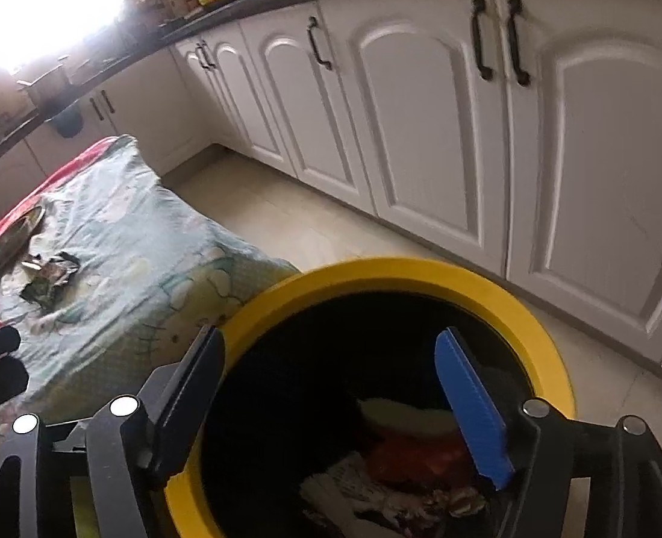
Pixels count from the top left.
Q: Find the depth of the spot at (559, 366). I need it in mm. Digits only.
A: 188
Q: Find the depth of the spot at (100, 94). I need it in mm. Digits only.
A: 1328
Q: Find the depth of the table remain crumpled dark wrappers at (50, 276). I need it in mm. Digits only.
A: 324
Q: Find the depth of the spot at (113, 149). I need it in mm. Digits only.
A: 632
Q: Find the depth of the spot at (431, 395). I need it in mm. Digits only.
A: 365
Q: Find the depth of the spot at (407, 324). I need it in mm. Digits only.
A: 308
